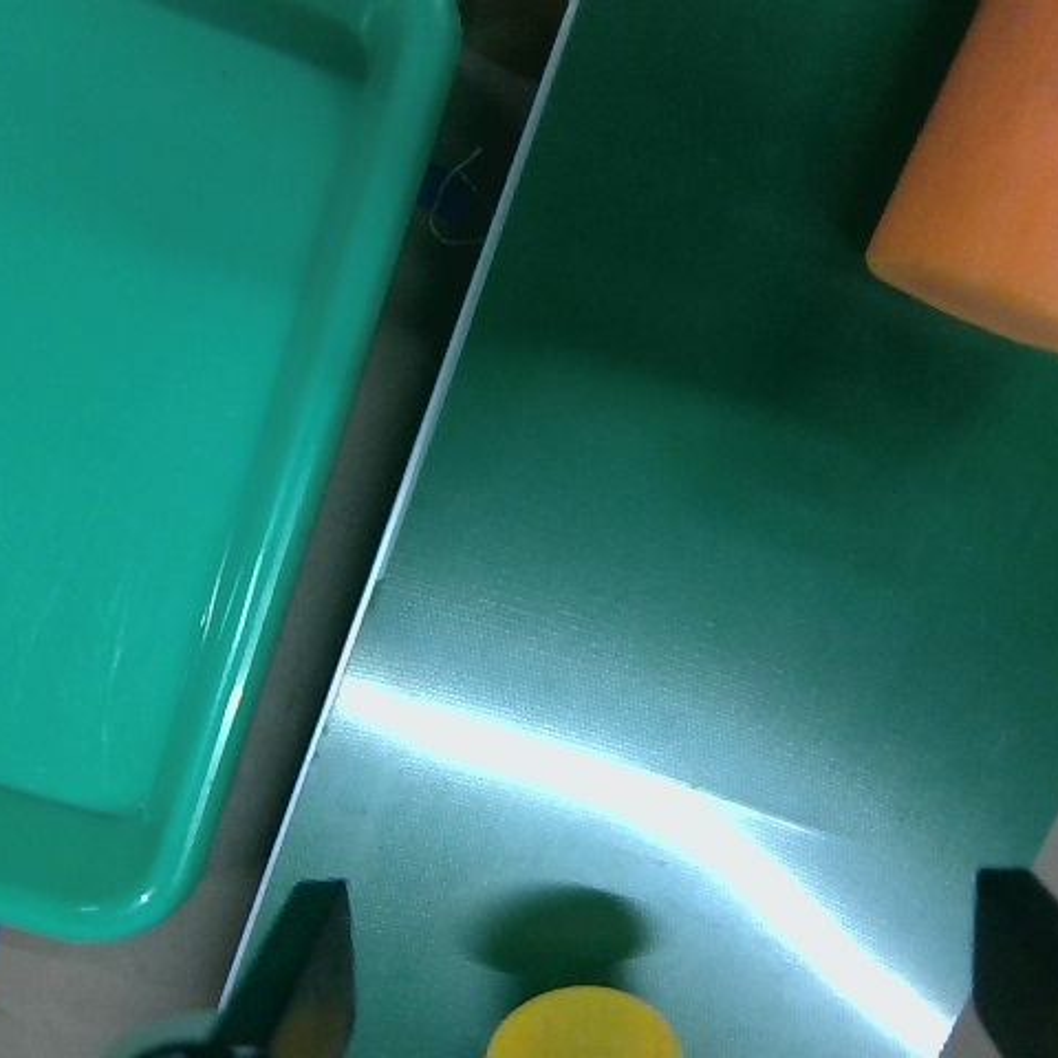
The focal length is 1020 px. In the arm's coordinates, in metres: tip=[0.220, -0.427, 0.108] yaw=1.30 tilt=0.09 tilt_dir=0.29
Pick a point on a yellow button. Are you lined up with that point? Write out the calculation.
Yellow button: at (567, 1023)
Where the gripper would land: (629, 783)
Error right in the picture ≈ -0.013 m
Error up in the picture ≈ -0.043 m
Picture right, in the arm's axes = (cos(yaw), sin(yaw)) = (cos(1.30), sin(1.30)) = (0.267, 0.964)
Picture up, in the arm's axes = (-sin(yaw), cos(yaw)) = (-0.964, 0.267)
Move = error right × picture right + error up × picture up = -0.013 × (0.267, 0.964) + (-0.043) × (-0.964, 0.267) = (0.038, -0.024) m
Goal = tip + move = (0.220, -0.427) + (0.038, -0.024) = (0.258, -0.451) m
Length of the move = √(0.038² + (-0.024)²) = 0.045 m
Lined up (within 0.02 m)? 0.045 ≥ 0.02, so no
